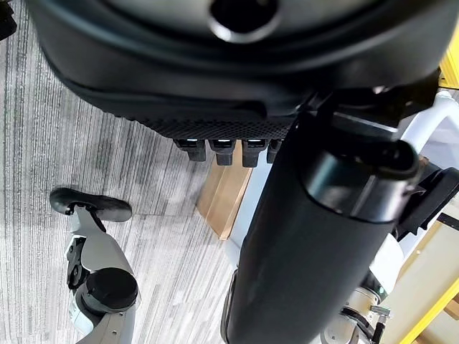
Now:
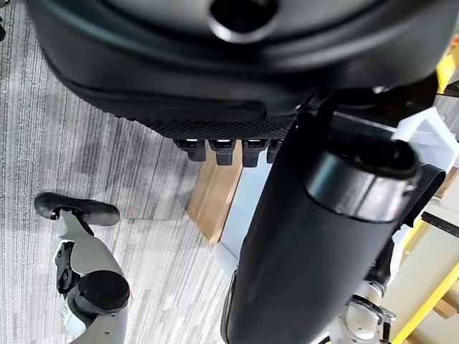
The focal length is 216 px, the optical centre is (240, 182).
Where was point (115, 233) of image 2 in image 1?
[127, 228]
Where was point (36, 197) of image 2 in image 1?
[52, 192]
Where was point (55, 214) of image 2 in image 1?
[70, 210]
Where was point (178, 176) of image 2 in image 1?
[189, 172]
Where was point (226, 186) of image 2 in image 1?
[236, 184]
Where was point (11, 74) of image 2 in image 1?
[27, 70]
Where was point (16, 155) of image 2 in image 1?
[32, 150]
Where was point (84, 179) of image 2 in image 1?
[98, 175]
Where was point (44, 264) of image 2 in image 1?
[58, 259]
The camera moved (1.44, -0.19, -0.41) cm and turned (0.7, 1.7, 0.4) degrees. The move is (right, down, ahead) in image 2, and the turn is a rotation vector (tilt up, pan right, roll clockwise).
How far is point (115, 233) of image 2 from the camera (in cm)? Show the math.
Match in image 1: (127, 228)
Lens distortion: small
With the camera's turn undone = (127, 228) rotated by (-0.7, -1.7, -0.4) degrees = (119, 232)
Disparity in x = 119 - 115 = 4 px, too small to triangulate
Depth: about 63.0 cm
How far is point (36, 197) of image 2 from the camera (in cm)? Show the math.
Match in image 1: (52, 192)
Lens distortion: small
With the camera's turn undone = (52, 192) rotated by (-0.7, -1.7, -0.4) degrees = (40, 196)
Disparity in x = 40 - 36 = 4 px, too small to triangulate
Depth: about 50.9 cm
